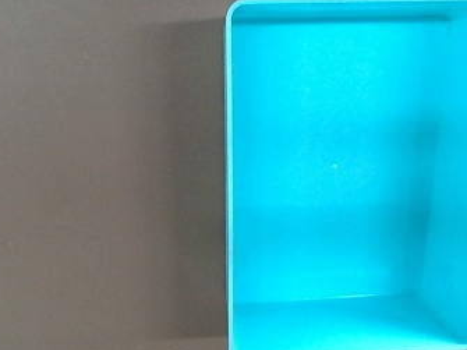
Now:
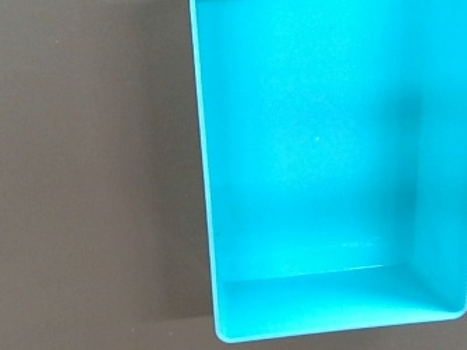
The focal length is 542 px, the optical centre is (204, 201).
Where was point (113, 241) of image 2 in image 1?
[127, 258]
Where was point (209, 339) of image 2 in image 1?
out of view
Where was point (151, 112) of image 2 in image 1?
[174, 131]
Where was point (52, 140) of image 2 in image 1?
[73, 154]
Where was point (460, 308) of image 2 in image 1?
out of view
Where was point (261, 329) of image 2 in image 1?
out of view
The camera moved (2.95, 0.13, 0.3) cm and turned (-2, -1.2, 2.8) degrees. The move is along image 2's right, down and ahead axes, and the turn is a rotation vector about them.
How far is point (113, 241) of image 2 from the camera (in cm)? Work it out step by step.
Match in image 1: (127, 258)
Lens distortion: small
Corrected for the turn = (127, 258) rotated by (2, 1.2, -2.8) degrees = (141, 242)
Parallax in x = 141 - 113 = 28 px
Pixels from centre = 141 - 204 = -63 px
Depth = (focal length * move right - pixels from centre * move ahead) / parallax = (542 * 2.95 - (-63) * 0.3) / 28 = (1598.9 - (-18.9)) / 28 = 1617.8 / 28 = 57.8 cm
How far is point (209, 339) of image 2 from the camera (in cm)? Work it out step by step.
Match in image 1: out of view, so can't triangulate
Estimated depth: about 61.4 cm
